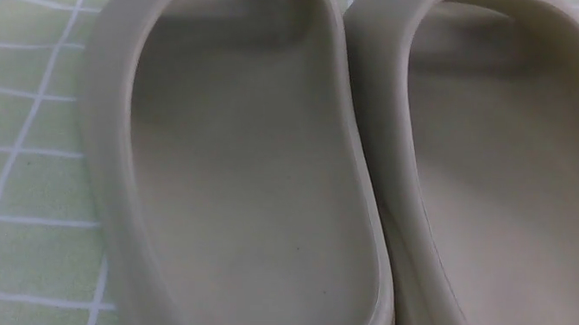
Judge whether pixel x=344, y=253 lies more than 450 millimetres away from the camera. True or false?
False
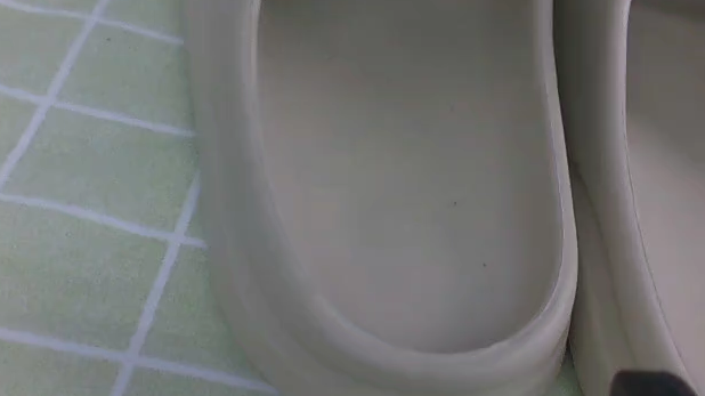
Judge whether pixel x=19, y=194 lies more than 200 millimetres away from the camera. True or false?
True
